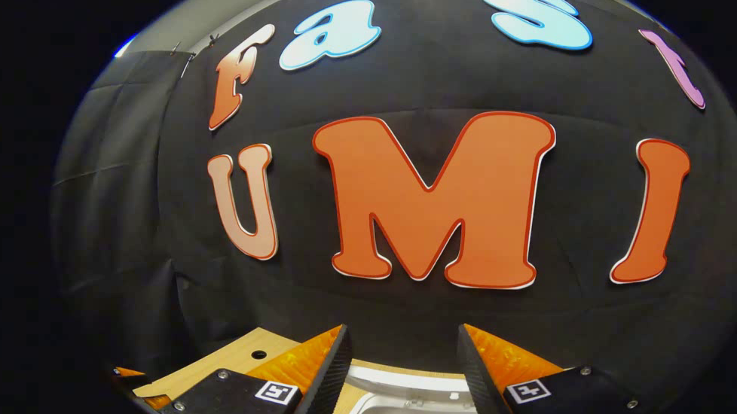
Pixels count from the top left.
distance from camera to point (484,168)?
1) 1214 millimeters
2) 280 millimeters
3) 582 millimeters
2
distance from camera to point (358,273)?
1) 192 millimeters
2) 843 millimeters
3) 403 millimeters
3
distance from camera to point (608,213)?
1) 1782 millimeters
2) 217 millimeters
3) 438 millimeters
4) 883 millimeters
2
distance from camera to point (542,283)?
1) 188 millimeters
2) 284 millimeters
2
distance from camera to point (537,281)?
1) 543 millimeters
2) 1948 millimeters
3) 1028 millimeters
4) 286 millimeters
4
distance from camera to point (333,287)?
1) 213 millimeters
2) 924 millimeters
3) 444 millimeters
3
